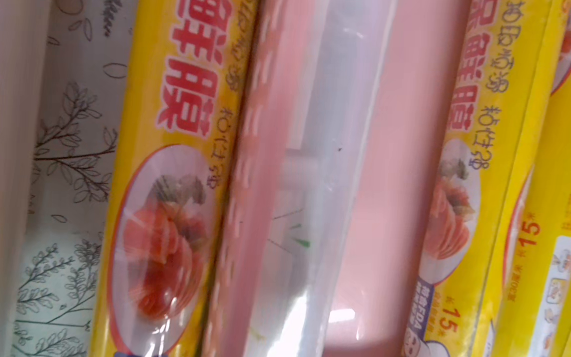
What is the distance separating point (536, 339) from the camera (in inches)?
6.93

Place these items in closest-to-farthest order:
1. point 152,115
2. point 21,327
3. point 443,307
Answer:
point 152,115, point 21,327, point 443,307

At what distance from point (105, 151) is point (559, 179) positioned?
21.5 cm

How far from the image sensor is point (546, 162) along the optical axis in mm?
172

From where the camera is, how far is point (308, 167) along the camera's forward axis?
0.113 meters

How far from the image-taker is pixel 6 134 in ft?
0.323

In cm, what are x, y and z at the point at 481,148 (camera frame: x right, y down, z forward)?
(9.2, -1.3, 15.8)

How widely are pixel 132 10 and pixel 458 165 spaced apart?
0.159m

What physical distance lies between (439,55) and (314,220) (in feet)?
0.384

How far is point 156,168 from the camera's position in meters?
0.108

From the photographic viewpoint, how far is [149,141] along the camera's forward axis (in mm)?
107

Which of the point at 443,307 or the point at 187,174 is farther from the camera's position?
the point at 443,307

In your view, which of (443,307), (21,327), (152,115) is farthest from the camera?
(443,307)

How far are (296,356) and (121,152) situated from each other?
9.0 centimetres

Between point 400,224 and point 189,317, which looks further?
point 400,224

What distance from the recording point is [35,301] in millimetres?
135

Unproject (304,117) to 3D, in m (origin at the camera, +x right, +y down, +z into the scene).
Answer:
(0.006, -0.019, 0.110)

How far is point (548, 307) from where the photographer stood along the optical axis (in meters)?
0.175

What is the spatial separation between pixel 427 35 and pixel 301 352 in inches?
5.97

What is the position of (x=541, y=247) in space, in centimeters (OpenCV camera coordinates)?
(13.2, 3.3, 17.4)

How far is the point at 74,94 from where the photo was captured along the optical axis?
13.0 cm

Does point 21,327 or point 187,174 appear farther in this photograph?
point 21,327

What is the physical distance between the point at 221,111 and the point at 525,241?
0.169 meters
